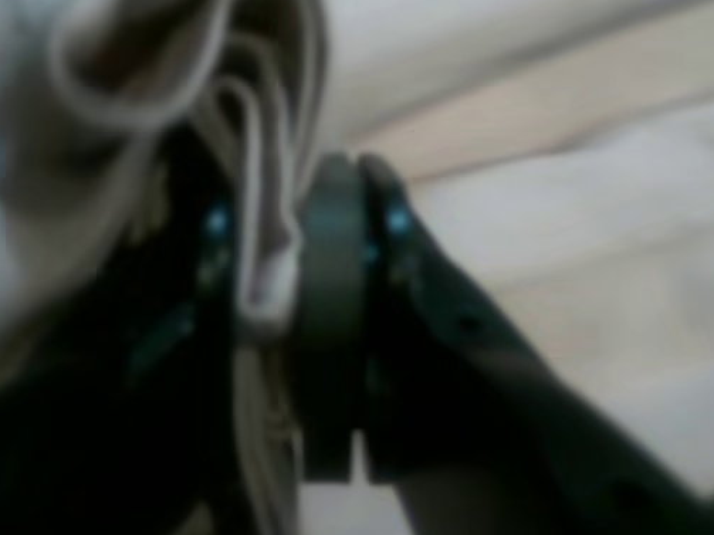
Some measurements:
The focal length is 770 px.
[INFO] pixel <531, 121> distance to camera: 19.3 centimetres
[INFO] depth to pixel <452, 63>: 17.6 centimetres
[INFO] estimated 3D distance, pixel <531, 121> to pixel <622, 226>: 3.4 centimetres
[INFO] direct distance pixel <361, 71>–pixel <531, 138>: 5.2 centimetres
